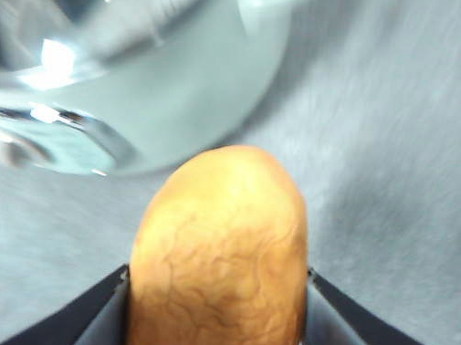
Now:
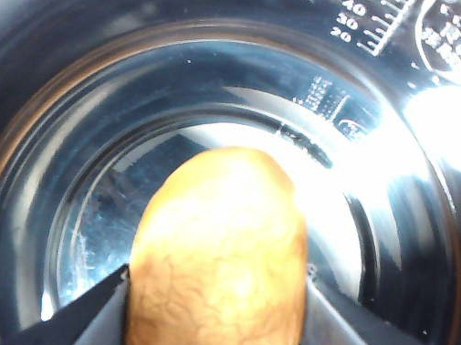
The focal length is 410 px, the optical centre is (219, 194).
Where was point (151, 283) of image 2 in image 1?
moved
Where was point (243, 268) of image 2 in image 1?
moved
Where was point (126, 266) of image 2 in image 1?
on the gripper
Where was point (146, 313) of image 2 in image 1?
moved
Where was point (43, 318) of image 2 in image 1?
on the gripper
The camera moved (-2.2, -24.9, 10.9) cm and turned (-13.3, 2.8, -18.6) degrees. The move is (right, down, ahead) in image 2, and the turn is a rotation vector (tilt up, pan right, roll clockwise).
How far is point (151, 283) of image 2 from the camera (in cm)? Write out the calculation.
Match in image 1: it moved, so can't triangulate
Estimated depth ≈ 10.8 cm
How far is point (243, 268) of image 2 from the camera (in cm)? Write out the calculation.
Match in image 1: it moved, so can't triangulate
Estimated depth ≈ 10.4 cm
